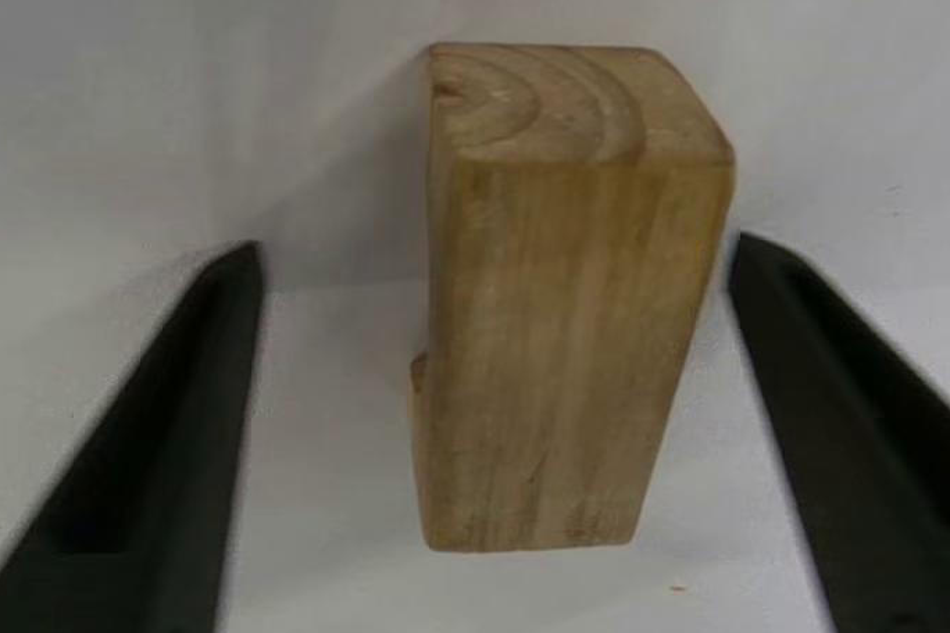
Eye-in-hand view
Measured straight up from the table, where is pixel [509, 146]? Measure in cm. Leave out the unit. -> 2.5
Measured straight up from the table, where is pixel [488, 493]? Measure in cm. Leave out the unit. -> 2.9
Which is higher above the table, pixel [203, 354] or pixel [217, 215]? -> pixel [203, 354]
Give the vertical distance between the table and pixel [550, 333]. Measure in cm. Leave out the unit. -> 3.0
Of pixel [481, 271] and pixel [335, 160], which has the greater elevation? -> pixel [481, 271]
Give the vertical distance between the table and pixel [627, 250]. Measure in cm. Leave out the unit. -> 2.9
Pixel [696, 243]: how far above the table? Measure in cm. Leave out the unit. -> 2.9
